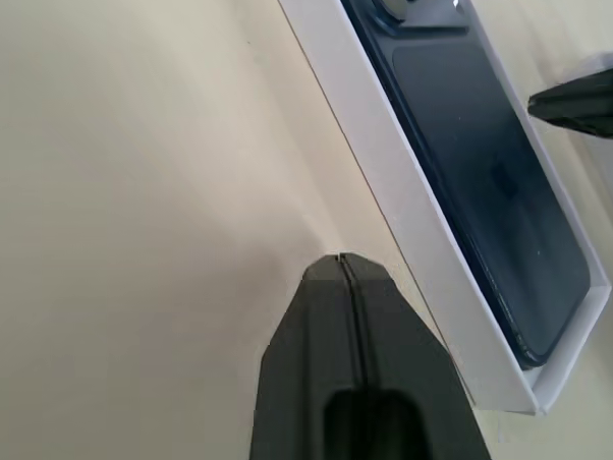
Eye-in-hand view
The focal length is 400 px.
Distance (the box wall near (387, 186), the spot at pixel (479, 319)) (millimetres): 48
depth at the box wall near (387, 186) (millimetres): 125
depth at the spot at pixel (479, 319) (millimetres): 117
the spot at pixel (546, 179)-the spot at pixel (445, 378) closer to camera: spot at pixel (445, 378)
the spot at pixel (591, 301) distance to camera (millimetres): 163
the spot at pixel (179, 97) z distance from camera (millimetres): 102
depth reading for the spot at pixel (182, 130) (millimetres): 99
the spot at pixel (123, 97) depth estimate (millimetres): 93
